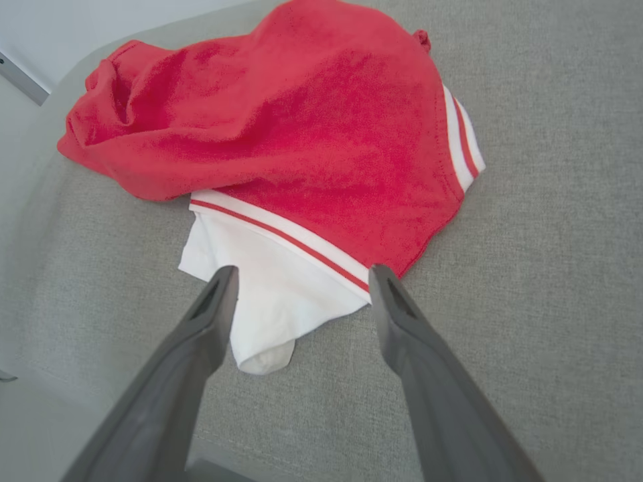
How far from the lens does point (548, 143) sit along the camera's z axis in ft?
0.597

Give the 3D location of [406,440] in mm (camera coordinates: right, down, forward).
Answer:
(44, 103, 169)

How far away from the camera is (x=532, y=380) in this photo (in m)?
0.154

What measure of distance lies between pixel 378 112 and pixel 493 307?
121mm

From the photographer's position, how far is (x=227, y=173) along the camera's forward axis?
0.208m

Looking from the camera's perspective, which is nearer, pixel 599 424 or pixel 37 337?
pixel 599 424

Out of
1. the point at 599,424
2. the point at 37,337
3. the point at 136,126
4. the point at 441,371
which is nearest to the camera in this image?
the point at 441,371

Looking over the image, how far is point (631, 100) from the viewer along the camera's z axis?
0.178 meters

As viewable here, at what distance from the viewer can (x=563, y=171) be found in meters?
0.174

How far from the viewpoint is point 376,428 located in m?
0.174

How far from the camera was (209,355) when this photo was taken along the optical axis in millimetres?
81

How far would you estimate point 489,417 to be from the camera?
62 mm

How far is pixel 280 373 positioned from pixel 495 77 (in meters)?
0.231

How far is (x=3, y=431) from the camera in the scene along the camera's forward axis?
63.2cm

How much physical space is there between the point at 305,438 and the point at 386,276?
0.455 feet

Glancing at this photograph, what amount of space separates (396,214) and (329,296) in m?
0.058

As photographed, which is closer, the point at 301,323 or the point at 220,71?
the point at 301,323

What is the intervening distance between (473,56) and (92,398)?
387mm

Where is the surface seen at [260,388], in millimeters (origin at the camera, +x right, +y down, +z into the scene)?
(-38, 90, 199)

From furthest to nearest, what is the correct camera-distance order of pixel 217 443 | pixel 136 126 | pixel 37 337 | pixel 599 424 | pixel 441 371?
pixel 37 337 → pixel 136 126 → pixel 217 443 → pixel 599 424 → pixel 441 371

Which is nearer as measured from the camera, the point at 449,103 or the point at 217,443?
the point at 449,103

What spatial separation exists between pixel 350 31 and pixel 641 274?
189 millimetres

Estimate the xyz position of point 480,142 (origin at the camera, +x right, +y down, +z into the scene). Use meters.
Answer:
(0.093, -0.058, 0.194)
